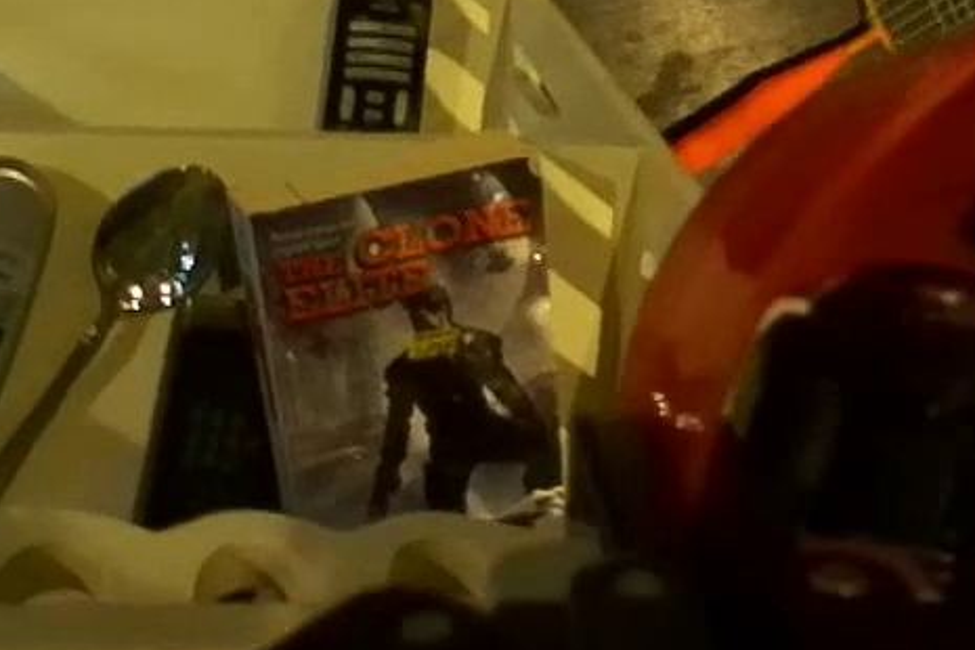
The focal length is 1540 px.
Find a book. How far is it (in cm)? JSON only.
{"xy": [401, 338], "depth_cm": 55.7}
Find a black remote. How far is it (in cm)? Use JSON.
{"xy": [382, 13], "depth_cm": 85.9}
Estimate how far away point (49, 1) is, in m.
0.87
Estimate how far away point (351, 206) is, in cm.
53.1
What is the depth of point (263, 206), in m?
0.53
